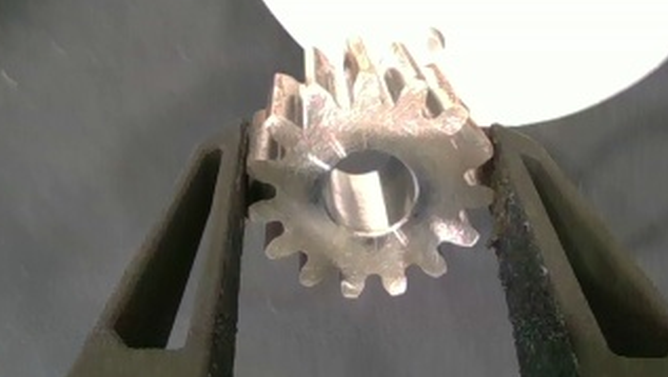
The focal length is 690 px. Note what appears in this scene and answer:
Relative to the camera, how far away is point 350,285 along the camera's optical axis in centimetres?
12.0

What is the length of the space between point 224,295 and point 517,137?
2.19 inches

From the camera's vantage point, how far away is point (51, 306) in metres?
0.197

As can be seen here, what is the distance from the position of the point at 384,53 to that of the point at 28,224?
12.5cm

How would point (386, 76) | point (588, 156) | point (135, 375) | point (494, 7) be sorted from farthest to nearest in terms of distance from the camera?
point (588, 156)
point (494, 7)
point (386, 76)
point (135, 375)

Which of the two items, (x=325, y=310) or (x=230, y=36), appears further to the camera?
(x=325, y=310)

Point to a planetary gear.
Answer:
(369, 194)

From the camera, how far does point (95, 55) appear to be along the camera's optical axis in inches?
6.96

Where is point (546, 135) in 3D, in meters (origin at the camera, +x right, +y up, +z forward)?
(0.059, 0.015, 0.192)

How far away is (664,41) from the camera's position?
0.591ft

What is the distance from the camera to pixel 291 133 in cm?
10.8

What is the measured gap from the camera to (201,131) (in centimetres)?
18.5

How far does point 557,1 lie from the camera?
0.175 metres

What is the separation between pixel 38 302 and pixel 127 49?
3.10 inches

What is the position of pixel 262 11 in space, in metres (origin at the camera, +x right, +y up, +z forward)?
(-0.019, 0.046, 0.176)

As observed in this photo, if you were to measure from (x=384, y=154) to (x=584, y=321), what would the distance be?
0.047 m

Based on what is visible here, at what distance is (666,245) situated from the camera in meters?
0.206
